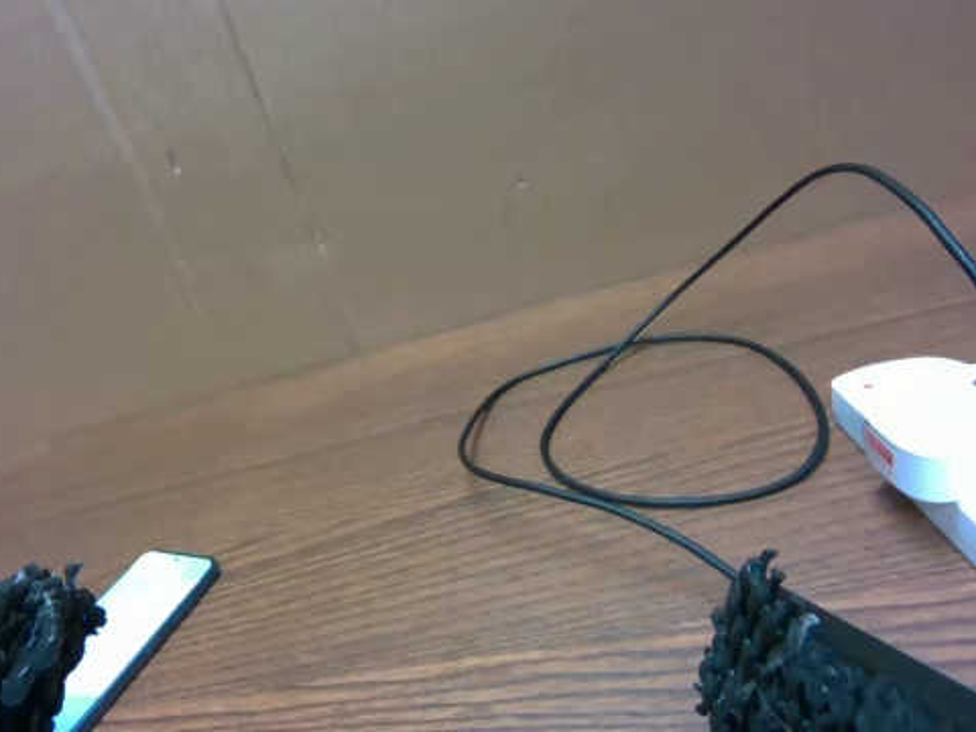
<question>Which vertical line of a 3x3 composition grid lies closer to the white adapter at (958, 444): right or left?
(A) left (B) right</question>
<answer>B</answer>
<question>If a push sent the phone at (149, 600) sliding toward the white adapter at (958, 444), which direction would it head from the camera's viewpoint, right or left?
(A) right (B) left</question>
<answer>A</answer>
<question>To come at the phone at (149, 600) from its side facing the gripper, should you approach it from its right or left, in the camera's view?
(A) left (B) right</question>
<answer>B</answer>
